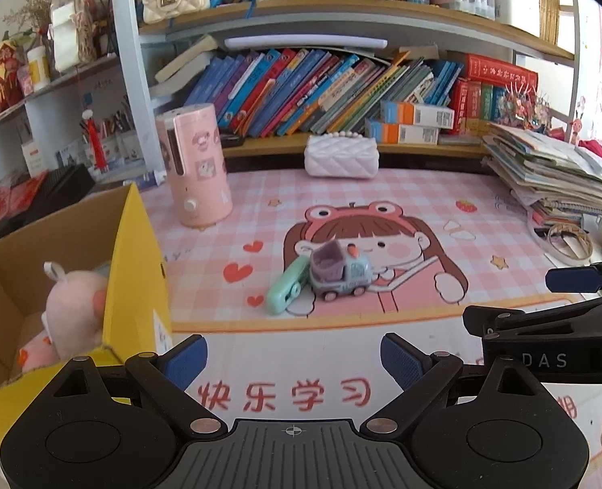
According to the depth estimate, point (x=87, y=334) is 16.3 centimetres from the camera.
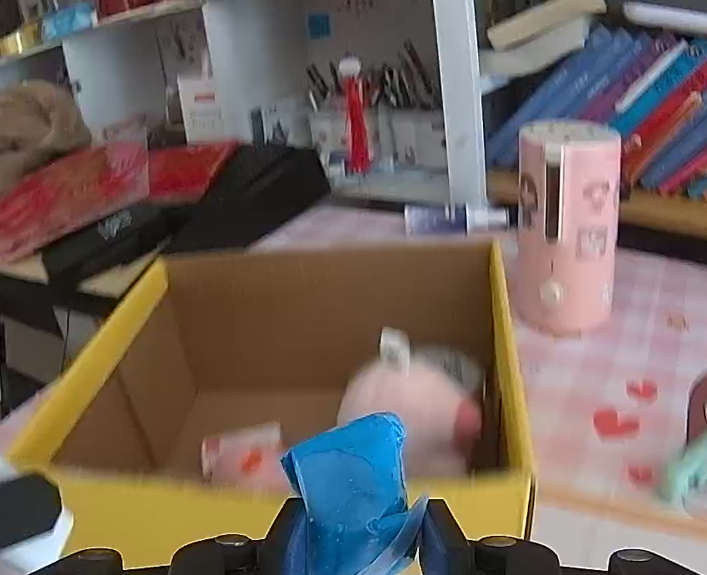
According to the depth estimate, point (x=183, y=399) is 44.8 centimetres from the camera.
